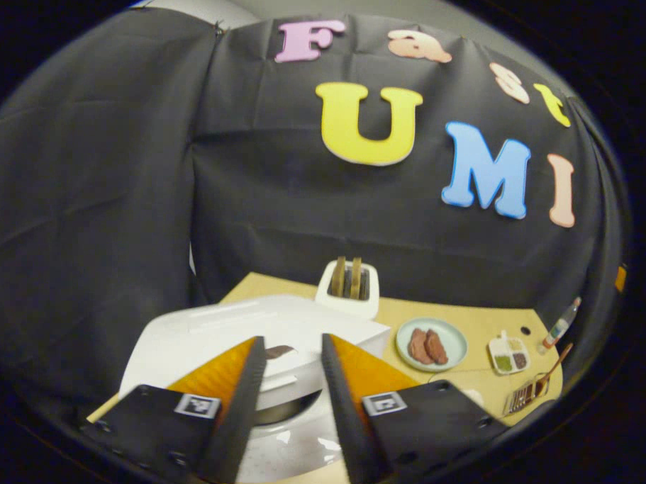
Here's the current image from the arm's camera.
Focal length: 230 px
Q1. Camera-to-spot at x=437, y=174 range? A rough figure will do.
A1. Approximately 0.63 m.

Q2. Based on this photo, what's the distance between the spot at x=442, y=98 and the spot at x=252, y=145? A rough figure will do.
A2. approx 0.70 m

Q3. Compute the depth of the spot at x=324, y=219 in camera coordinates. A rough figure will do.
A3. Its depth is about 0.76 m.

Q4. Give me the depth of the spot at x=381, y=117. A rough figure will do.
A4. About 0.62 m from the camera.

Q5. Not the pixel distance, the real one: how far is the spot at x=381, y=117 from the spot at x=412, y=270? A rough figure will do.
A5. That's roughly 0.59 m.

Q6. Estimate how far from the lens the spot at x=442, y=98 is. A rough figure will do.
A6. Close to 0.53 m.

